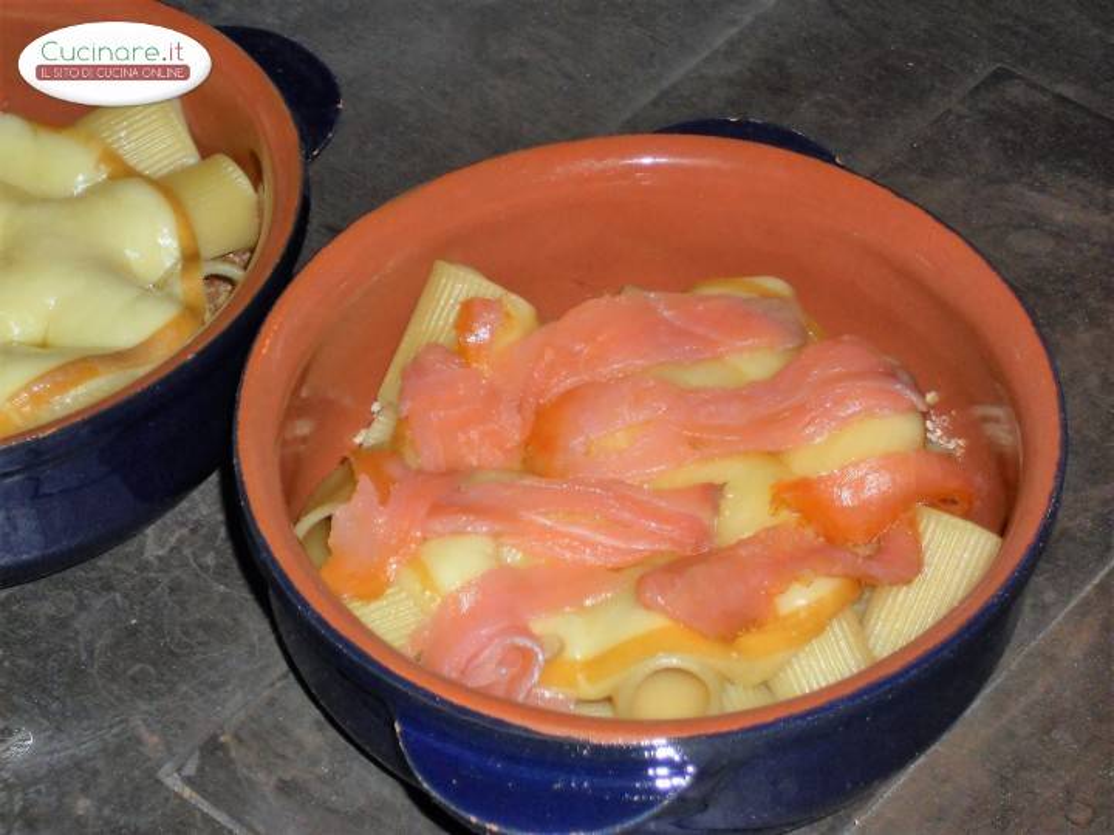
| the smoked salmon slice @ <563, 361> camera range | 552 millimeters |
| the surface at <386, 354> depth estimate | 577 millimeters |
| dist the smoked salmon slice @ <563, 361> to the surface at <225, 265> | 94 millimeters |
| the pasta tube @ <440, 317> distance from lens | 564 millimeters |
